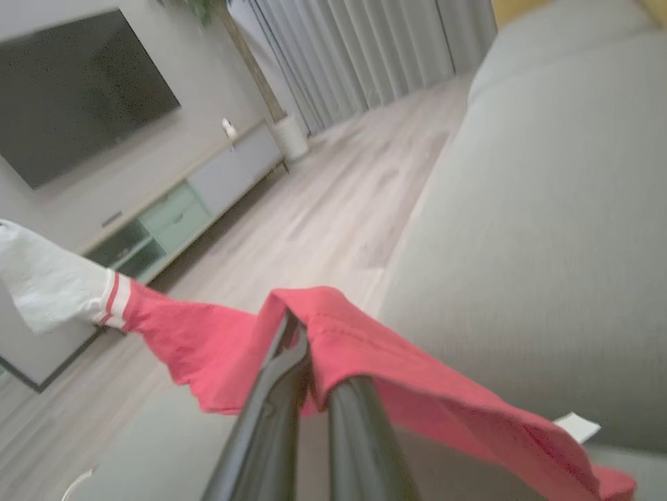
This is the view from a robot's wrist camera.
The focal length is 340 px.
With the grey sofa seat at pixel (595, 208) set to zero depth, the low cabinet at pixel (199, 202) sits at 188 centimeters.
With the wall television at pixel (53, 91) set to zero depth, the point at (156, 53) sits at 65 centimeters.
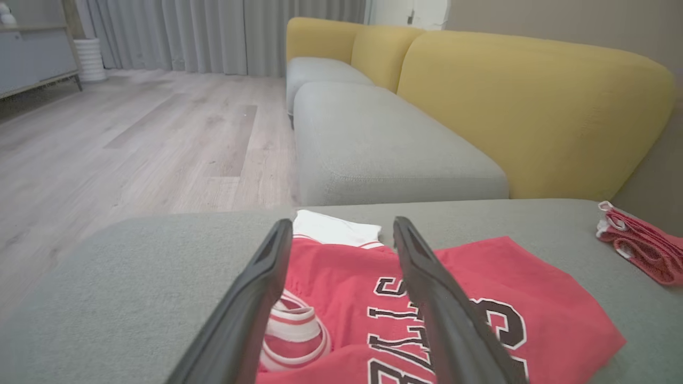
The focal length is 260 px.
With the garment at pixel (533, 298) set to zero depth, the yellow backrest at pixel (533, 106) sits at 44 centimeters.
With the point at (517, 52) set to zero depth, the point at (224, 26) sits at 219 centimeters.
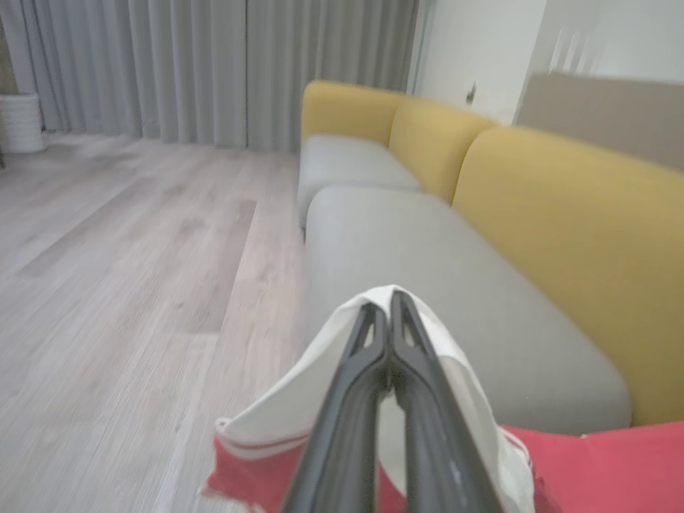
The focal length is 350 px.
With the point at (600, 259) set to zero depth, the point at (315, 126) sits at 187 centimeters.
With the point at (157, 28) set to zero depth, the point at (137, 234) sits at -129 centimeters.
